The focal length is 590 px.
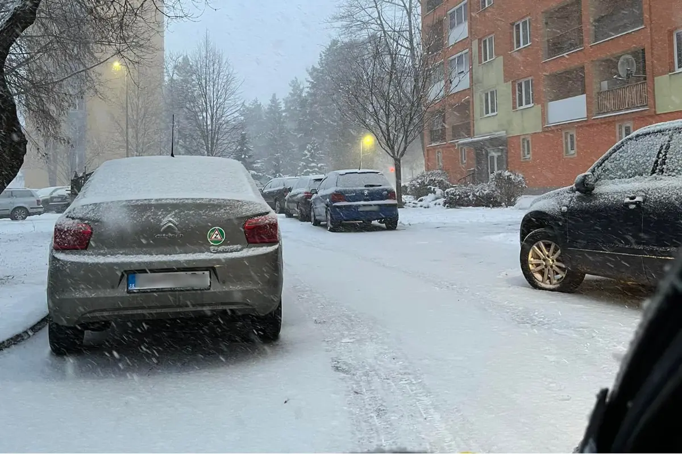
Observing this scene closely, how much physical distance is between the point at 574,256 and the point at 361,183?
9.58m

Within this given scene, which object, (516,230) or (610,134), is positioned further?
(610,134)

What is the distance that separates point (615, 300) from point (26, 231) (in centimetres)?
1744

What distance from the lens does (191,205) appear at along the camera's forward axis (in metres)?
4.31

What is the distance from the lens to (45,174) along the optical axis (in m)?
61.9

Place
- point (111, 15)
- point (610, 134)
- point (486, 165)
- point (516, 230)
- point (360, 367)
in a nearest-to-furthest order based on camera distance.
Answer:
point (360, 367), point (111, 15), point (516, 230), point (610, 134), point (486, 165)

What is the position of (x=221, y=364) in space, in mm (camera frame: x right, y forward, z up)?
(-901, 4422, -1038)

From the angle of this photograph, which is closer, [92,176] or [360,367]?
[360,367]

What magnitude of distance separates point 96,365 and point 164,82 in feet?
160

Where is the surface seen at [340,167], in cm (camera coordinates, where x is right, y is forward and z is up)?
(-4, 7281, 736)

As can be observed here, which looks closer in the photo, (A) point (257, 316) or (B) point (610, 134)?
(A) point (257, 316)

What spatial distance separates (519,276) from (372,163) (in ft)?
238

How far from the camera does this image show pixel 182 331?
5.57 m

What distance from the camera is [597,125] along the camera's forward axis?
86.2 ft

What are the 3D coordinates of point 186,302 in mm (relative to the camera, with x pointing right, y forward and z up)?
(-1098, 4180, -540)

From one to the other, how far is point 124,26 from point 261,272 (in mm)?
6842

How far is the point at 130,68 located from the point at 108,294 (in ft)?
46.5

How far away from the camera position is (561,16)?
29406 millimetres

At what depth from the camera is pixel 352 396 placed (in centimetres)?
363

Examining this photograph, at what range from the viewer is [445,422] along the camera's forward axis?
10.5 feet

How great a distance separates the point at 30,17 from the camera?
736cm

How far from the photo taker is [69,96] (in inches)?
563

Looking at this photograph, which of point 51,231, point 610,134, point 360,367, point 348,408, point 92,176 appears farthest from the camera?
point 610,134
